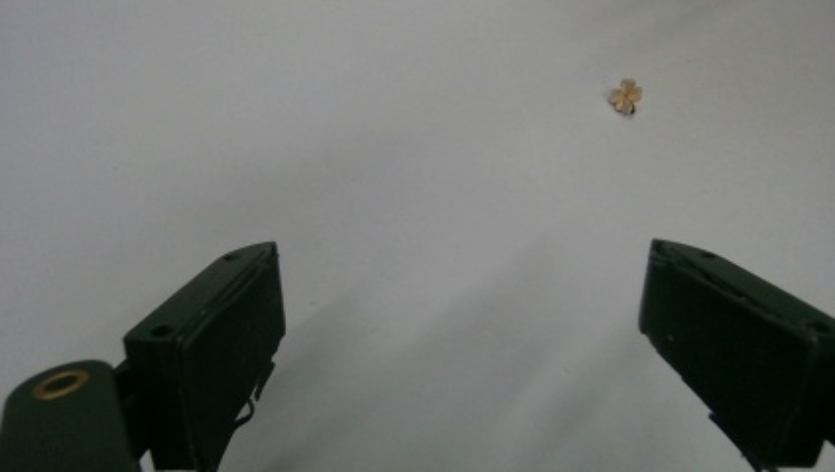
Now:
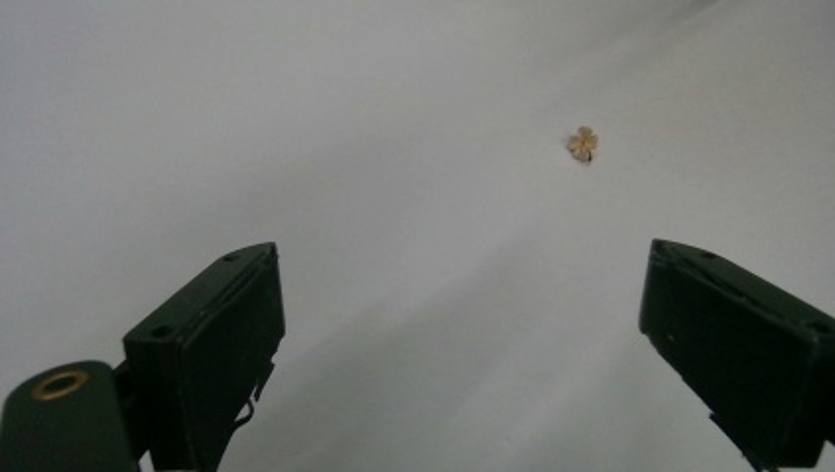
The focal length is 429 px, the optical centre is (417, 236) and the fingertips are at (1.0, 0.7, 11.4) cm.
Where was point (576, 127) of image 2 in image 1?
[620, 80]
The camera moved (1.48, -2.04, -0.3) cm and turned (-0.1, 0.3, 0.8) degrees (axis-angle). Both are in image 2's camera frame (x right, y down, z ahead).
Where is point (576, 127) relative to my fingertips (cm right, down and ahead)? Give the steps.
In image 1: (620, 80)
Lens distortion: small
Without the rotation = (620, 80) rotated by (0.1, -0.3, -0.8) degrees = (615, 77)
Disparity in y = 77 − 127 = -50 px
Pixels from centre = 77 − 236 = -159 px
Depth = (focal length × move down − pixels from centre × move ahead) / disparity = (429 × (-2.04) − (-159) × (-0.3)) / (-50) = (-875.16 − 47.7) / (-50) = -922.86 / (-50) = 18.5 cm
Right of the camera = (x − centre x) × depth / focal length = (576 − 417) × 18.5 / 429 = 6.9 cm
Down from the camera = (y − centre y) × depth / focal length = (127 − 236) × 18.5 / 429 = -4.7 cm
From the fingertips = (right, down, depth) − fingertips = (6.9, -4.7, 18.5) − (1.0, 0.7, 11.4) = (5.9, -5.4, 7.1) cm
If I closed now, would that point be between the fingertips? no
